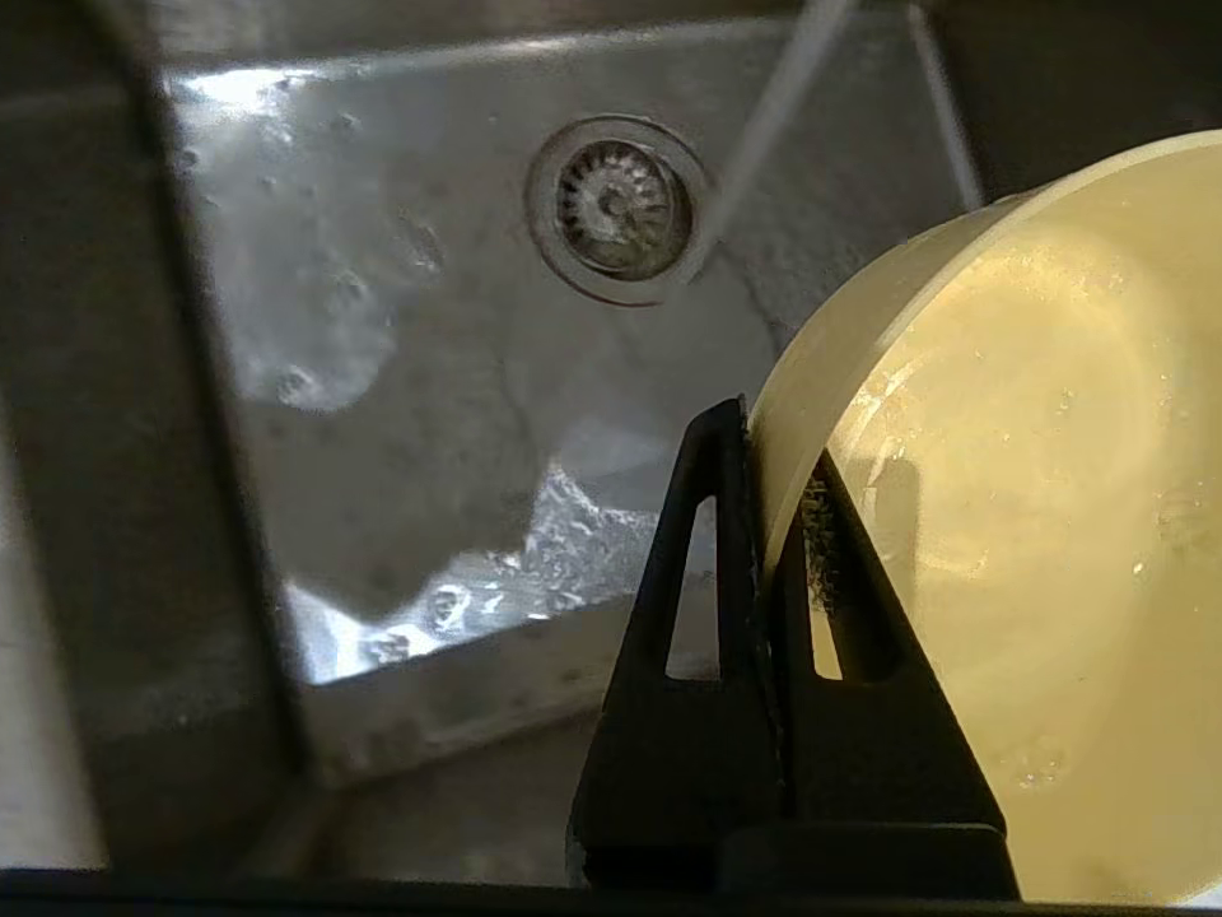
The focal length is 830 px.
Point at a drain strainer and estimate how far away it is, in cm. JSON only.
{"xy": [615, 176], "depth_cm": 49.9}
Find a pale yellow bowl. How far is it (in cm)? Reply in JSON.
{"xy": [1129, 390], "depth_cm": 17.7}
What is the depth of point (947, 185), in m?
0.547
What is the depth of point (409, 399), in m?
0.459
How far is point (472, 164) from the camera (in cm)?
47.7
